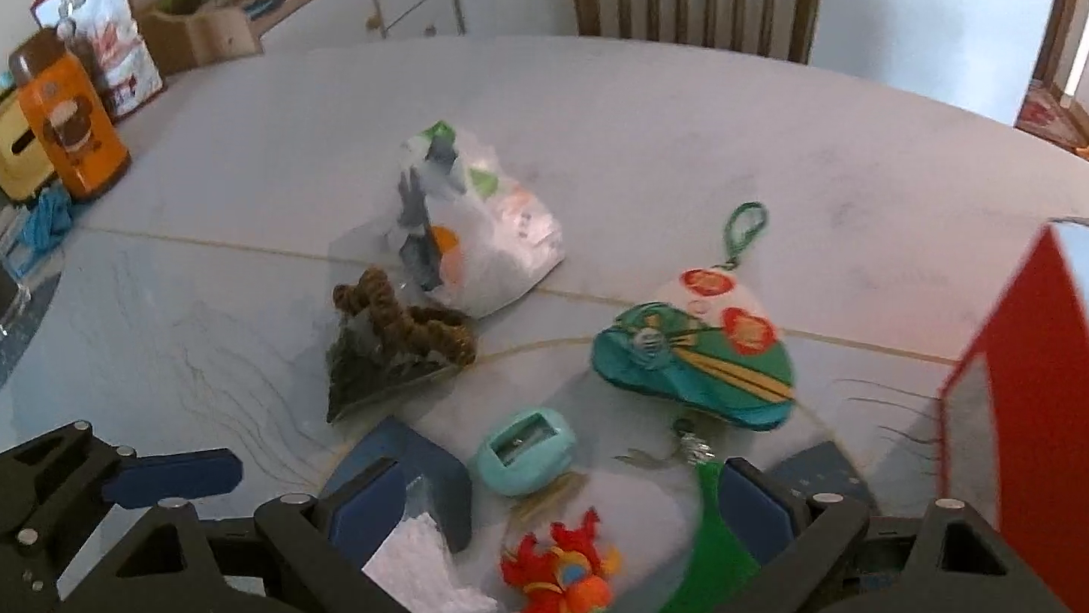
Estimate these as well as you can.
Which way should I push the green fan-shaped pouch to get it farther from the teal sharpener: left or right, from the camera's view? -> right
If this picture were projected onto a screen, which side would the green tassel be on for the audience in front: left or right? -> right
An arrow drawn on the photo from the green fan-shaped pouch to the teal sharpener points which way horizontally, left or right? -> left
